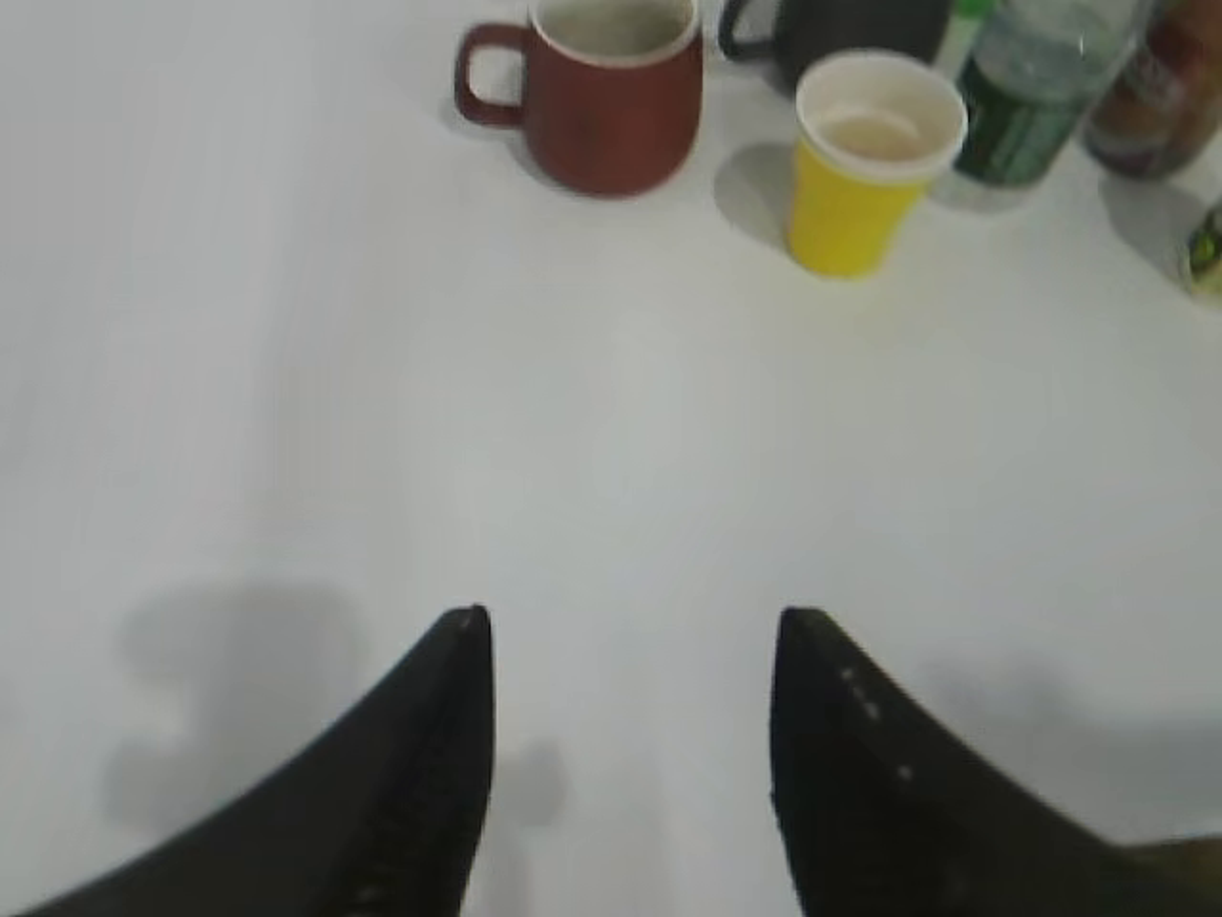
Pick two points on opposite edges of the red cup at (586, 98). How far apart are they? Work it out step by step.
Physical span ≈ 12.2 cm
Opposite edges: (455, 98), (699, 98)
Apparent span = 699 − 455 = 244 px
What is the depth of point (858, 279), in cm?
44.5
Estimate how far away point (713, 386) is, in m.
0.410
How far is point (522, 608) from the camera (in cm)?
35.4
